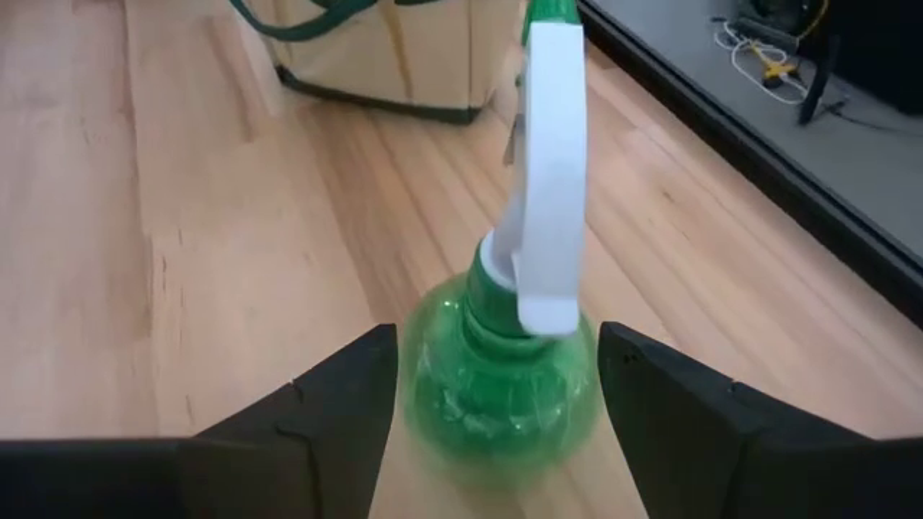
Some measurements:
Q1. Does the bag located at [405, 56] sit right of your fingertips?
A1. Nope

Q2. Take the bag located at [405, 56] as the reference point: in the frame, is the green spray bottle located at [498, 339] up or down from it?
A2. Down

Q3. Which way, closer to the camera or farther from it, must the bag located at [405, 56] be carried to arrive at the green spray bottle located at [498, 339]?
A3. Closer

